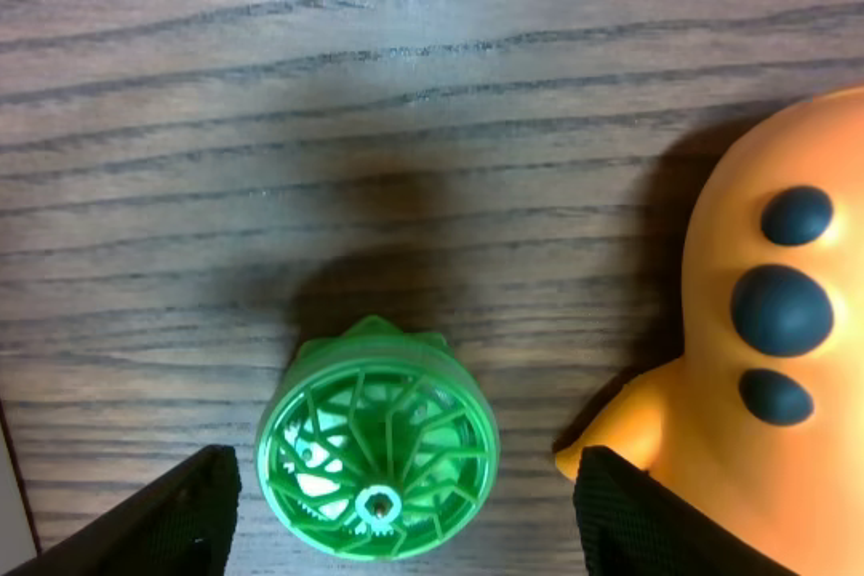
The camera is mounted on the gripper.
If something is placed just left of the orange toy seen at (767, 424) in the picture, is it on the side of the orange toy seen at (767, 424) that faces the green round toy seen at (380, 434)? Answer: yes
From the wrist camera's view, if the gripper slides right, is it moving away from or toward the orange toy seen at (767, 424)? Answer: toward
